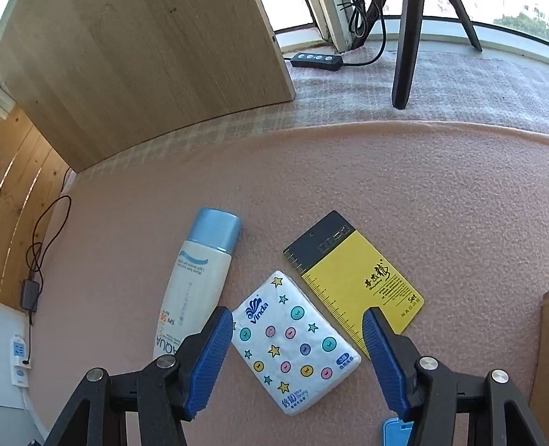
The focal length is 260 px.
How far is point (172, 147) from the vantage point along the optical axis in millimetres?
315

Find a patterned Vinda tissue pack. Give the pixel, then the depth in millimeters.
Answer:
(295, 341), 129 millimeters

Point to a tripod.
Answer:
(408, 29)

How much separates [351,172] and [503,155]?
136mm

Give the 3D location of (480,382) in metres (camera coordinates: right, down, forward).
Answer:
(0.069, 0.053, 0.054)

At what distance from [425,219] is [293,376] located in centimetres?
13.2

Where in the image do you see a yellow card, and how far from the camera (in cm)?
[356,276], 15.7 cm

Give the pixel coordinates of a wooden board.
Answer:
(140, 45)

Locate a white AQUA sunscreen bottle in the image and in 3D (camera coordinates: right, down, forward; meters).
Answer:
(194,284), at (-0.057, 0.043, 0.173)

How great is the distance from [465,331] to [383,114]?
0.190 m

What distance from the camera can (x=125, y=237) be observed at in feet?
0.907

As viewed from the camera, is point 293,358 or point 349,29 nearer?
point 293,358

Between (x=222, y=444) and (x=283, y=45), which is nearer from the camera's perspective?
(x=222, y=444)

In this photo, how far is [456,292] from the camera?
127mm

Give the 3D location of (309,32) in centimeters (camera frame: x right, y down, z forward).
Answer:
(4.3, -27.7, 29.6)

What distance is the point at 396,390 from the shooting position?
0.203ft

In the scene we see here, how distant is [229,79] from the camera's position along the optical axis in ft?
0.823

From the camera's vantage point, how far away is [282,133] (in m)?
0.237

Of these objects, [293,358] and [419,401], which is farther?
[293,358]

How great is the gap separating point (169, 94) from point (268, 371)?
318 millimetres

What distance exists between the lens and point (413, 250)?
150mm

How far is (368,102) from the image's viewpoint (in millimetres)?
221
